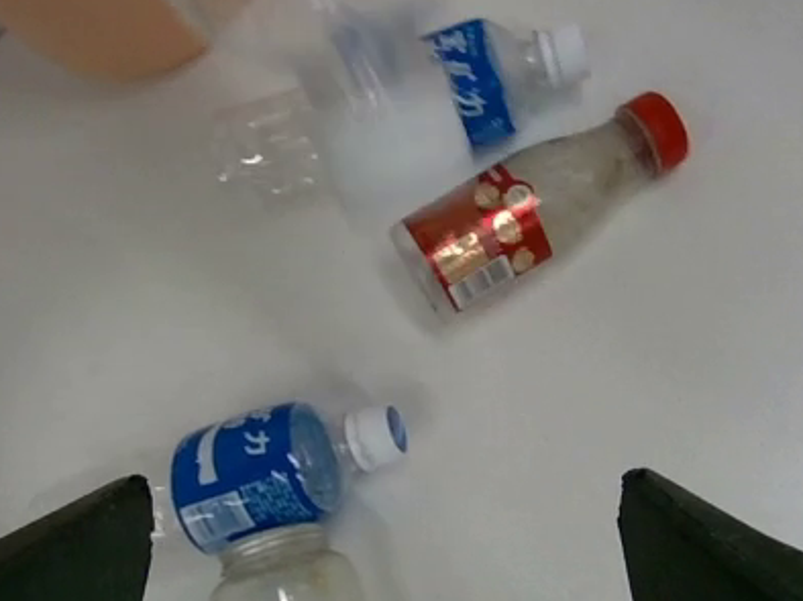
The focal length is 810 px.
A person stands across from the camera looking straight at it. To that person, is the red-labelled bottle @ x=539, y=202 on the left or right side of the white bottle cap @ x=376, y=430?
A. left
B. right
A. left
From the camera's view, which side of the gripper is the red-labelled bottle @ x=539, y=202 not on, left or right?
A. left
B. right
A. left
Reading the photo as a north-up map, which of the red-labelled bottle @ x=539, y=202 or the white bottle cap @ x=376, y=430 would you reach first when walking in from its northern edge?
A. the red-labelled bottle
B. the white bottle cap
A. the red-labelled bottle
